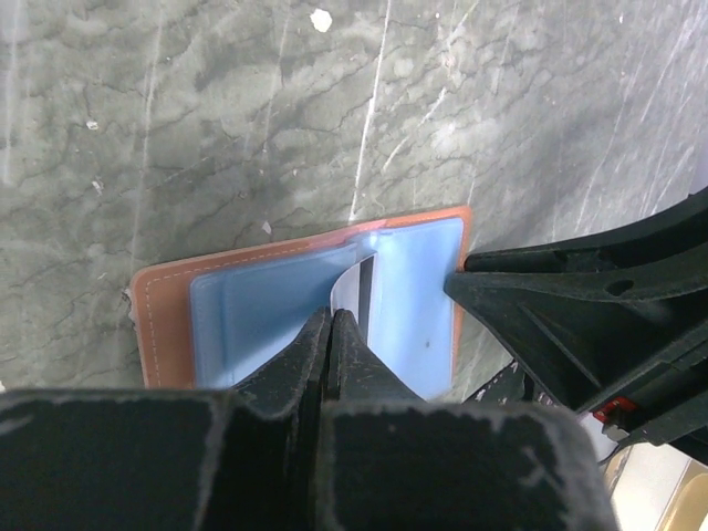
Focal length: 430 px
<question>Which has the larger distance to the camera, the surface at column 104, row 72 or the surface at column 350, row 507?</question>
<answer>surface at column 104, row 72</answer>
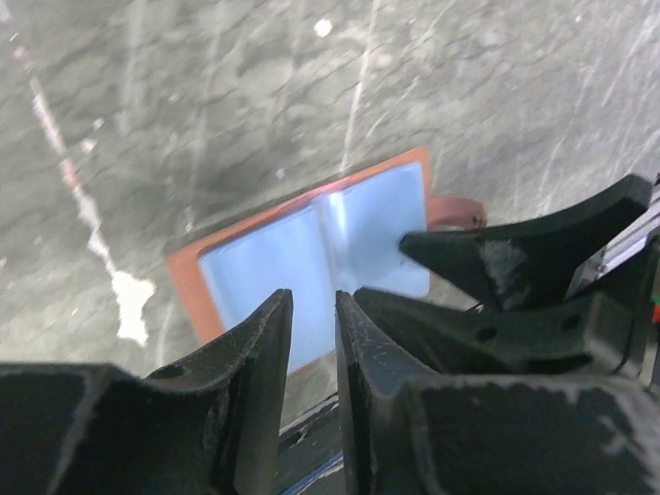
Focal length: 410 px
<question>Which has the larger distance to the camera, the surface at column 367, row 203 or the surface at column 443, row 370?</question>
<answer>surface at column 367, row 203</answer>
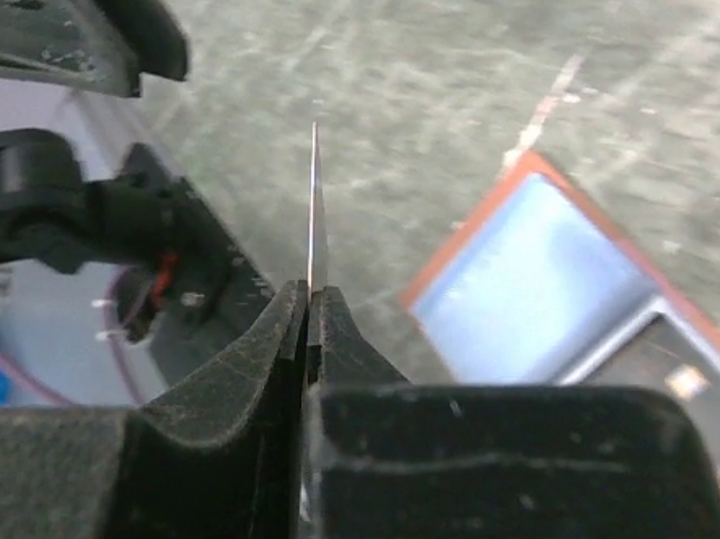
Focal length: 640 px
<question>Which has the larger distance to the camera, the surface at column 447, row 140 or the surface at column 235, row 333?</question>
<answer>surface at column 235, row 333</answer>
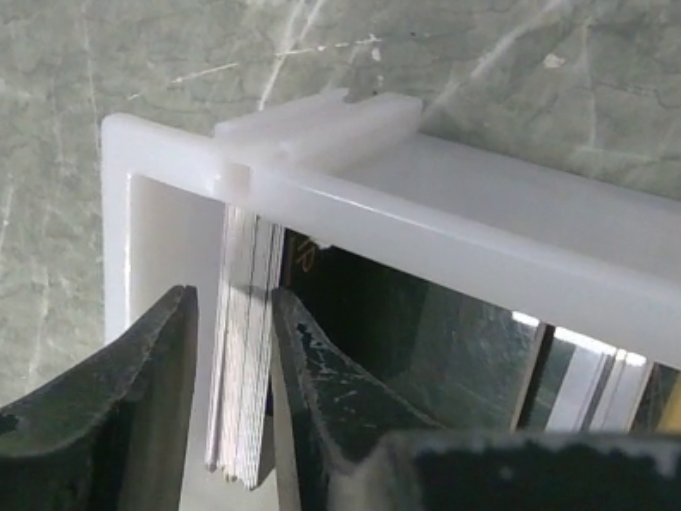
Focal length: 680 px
<question>Which has the larger distance to the camera, the surface at column 343, row 227 or the surface at column 417, row 23?</question>
<answer>surface at column 417, row 23</answer>
